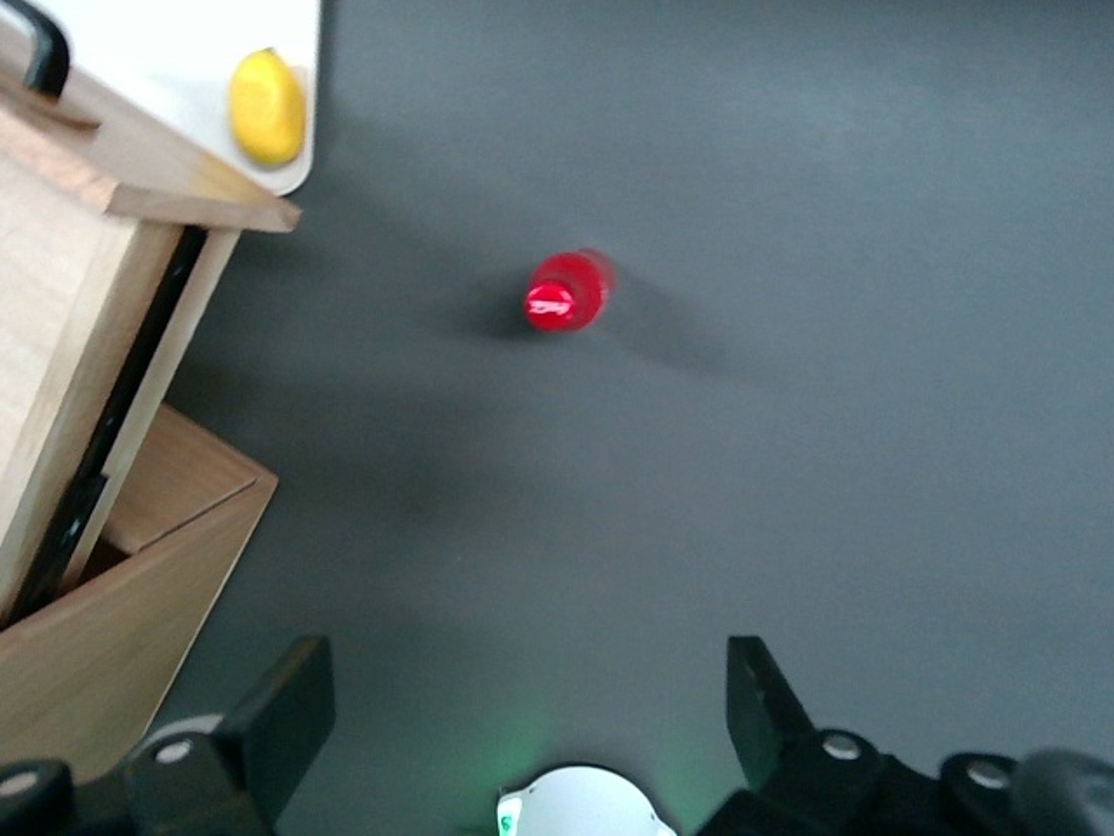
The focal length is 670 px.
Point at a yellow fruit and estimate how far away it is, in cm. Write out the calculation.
Pixel: (265, 91)
Edges: (267, 49), (267, 164)
Apparent size = 164 - 49 = 115 px
Physical size ≈ 8.2 cm
Distance = focal length * physical size / apparent size = 670 * 8.2 / 115 = 47.8 cm
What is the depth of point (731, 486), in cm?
58.8
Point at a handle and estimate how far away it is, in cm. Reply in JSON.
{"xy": [47, 70], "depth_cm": 29.0}
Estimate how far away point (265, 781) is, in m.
0.112
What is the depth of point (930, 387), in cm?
54.5
